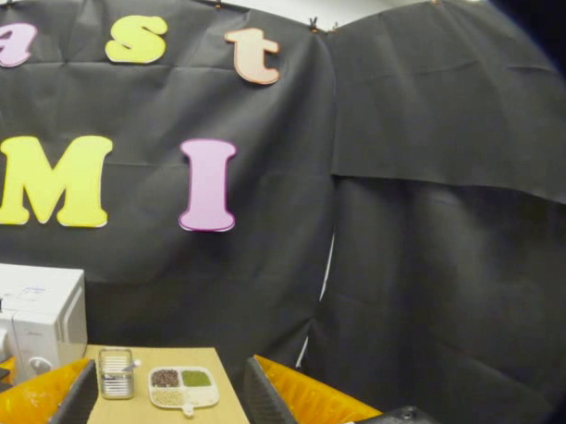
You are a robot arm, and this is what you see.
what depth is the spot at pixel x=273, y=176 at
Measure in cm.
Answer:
96.4 centimeters.
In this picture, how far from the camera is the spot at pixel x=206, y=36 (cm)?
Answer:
86.3 centimeters.
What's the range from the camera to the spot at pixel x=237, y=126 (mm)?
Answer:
895 millimeters.
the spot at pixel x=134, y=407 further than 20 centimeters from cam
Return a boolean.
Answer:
True
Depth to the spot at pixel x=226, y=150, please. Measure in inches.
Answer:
34.8 inches.
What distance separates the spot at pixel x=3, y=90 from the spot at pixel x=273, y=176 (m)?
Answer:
0.938 meters.
